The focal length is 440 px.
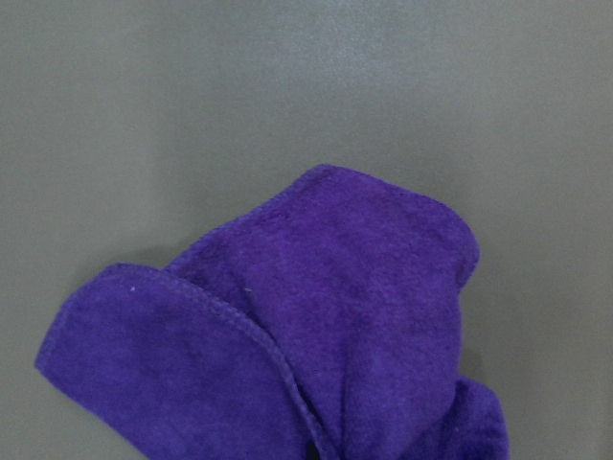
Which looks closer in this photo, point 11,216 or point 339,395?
point 339,395

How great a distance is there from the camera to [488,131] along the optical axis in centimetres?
19.9

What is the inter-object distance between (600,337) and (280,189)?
0.523ft

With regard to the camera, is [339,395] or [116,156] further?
[116,156]

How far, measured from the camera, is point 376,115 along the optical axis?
0.198m

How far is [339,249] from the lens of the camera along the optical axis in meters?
0.170

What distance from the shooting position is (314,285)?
0.545 ft

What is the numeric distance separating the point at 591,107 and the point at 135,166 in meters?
0.207

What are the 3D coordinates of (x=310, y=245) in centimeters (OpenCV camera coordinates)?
(0.1, 0.7, 17.2)

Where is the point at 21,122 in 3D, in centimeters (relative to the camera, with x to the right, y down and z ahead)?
(-12.8, -4.7, 19.7)

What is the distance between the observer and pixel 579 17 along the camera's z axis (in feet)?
0.653

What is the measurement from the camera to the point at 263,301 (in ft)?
0.551

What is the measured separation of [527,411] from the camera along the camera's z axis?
200mm

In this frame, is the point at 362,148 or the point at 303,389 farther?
the point at 362,148

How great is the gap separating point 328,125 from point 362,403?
0.382 ft

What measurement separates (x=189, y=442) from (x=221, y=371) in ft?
0.111

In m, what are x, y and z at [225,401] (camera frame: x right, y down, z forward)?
(-0.032, 0.068, 0.175)

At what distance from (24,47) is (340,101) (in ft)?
0.470

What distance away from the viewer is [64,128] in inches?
7.76

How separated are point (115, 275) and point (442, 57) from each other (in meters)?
0.168

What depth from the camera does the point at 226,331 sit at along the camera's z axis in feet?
0.559
